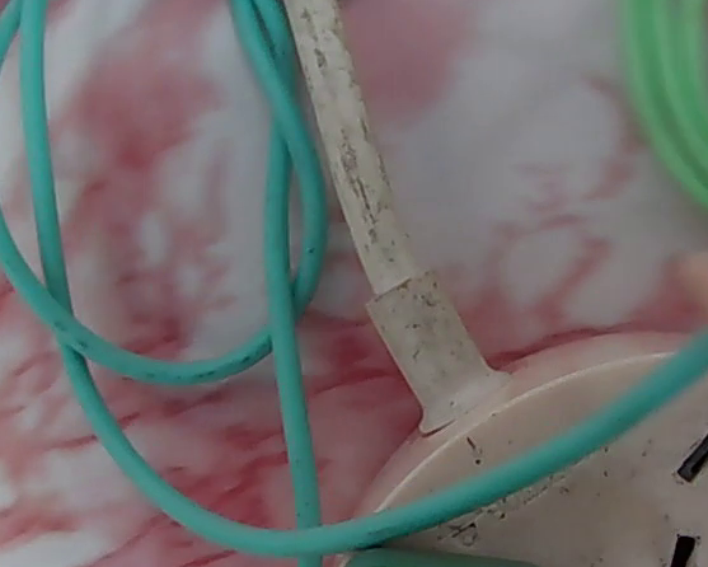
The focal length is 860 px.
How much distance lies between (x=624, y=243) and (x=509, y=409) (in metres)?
0.040

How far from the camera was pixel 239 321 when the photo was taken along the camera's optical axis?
0.428ft

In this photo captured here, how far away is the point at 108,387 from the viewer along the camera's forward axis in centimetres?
13.3

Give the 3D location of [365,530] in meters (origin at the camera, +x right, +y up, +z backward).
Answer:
(0.001, -0.029, -0.098)

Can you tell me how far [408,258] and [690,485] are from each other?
1.89 inches

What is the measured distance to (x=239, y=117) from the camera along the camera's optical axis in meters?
0.130

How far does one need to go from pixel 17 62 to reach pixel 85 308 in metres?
0.044

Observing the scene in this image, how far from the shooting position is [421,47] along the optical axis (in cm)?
12.7

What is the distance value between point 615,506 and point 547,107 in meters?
0.060

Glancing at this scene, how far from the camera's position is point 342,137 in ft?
0.394

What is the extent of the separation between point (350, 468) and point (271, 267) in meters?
0.032

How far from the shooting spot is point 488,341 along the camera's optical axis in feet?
0.414

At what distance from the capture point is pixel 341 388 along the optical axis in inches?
5.06

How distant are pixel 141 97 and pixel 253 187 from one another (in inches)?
0.95

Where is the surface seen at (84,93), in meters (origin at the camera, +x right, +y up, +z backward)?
(-0.044, 0.032, -0.133)

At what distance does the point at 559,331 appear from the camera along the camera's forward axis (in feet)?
0.410

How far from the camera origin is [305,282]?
129 mm

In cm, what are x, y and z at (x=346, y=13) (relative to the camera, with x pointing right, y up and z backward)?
(-0.2, 4.2, -12.8)
